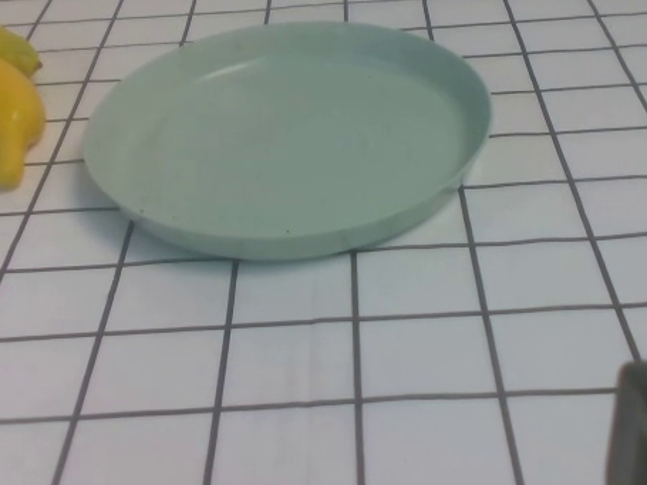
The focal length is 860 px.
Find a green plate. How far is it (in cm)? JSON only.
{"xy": [285, 135], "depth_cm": 41.7}
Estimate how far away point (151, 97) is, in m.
0.438
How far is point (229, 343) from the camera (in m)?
0.315
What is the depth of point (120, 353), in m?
0.314
